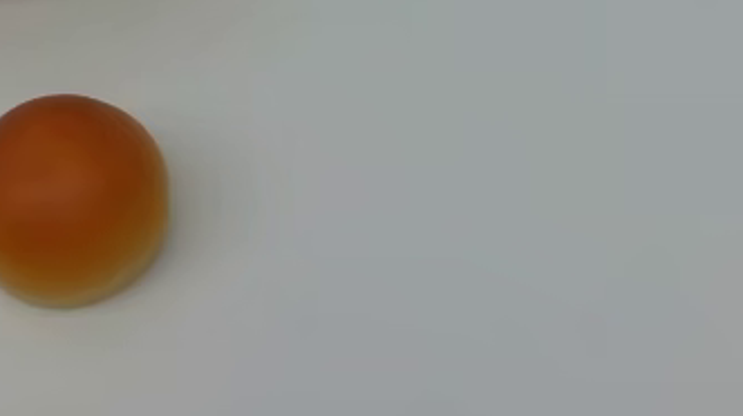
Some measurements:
**Question:** Camera-to-peach-like fruit range?
Options: 26.0 inches | 16.2 inches
**Answer:** 16.2 inches

**Question:** lateral offset of the peach-like fruit from the end effector's fingertips.
Options: 3.2 inches left | 3.2 inches right
**Answer:** 3.2 inches left

